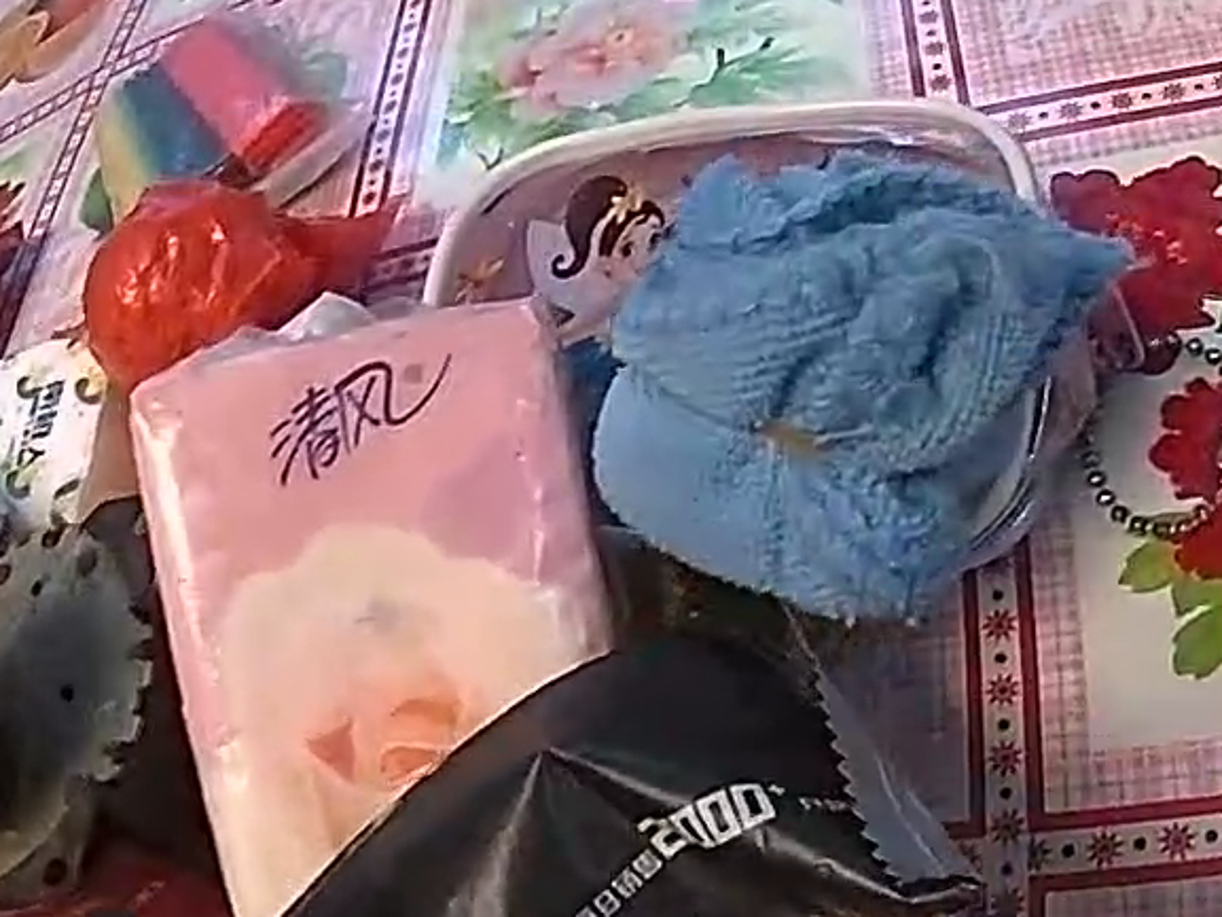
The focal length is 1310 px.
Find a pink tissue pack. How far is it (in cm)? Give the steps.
Pixel: (361, 509)
Endpoints: (172, 653), (599, 574)
Size in pixels = √((599 − 172)² + (653 − 574)²) = 434 px
Physical size ≈ 5.5 cm
Distance = focal length × physical size ÷ size in pixels = 1310 × 5.5 ÷ 434 = 16.6 cm
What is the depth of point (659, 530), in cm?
15.3
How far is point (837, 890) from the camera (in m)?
0.122
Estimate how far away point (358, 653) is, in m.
0.159
